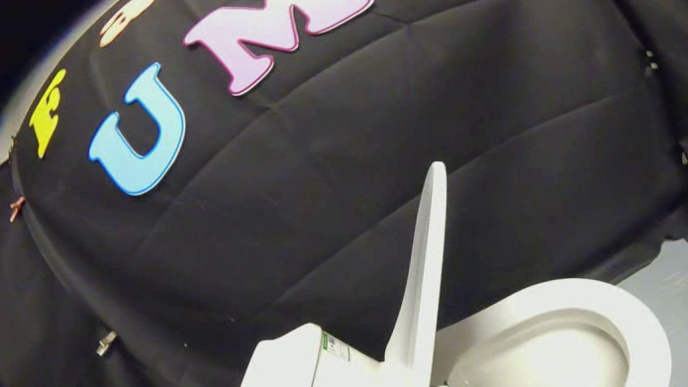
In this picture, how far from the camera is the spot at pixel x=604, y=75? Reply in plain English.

The range from the camera to the spot at pixel x=604, y=75 is 540 mm.

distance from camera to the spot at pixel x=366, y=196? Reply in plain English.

The camera sees the spot at pixel x=366, y=196 at a depth of 683 mm.

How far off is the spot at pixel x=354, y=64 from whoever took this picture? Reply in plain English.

From the look of it, the spot at pixel x=354, y=64 is 618 mm from the camera.

